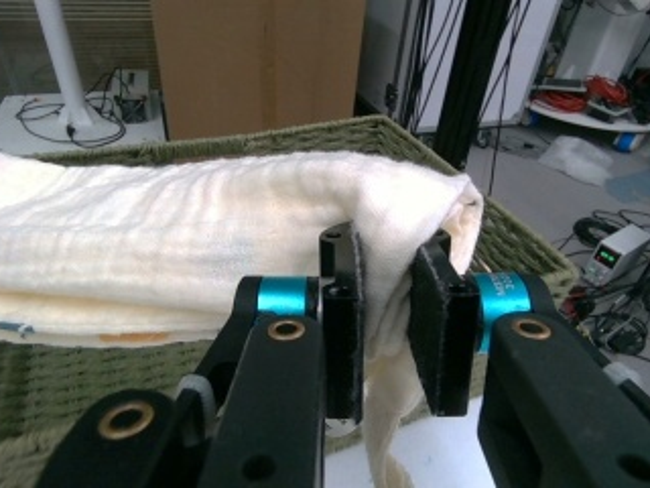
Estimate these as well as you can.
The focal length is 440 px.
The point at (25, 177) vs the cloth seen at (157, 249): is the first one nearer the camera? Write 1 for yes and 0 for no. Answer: 0
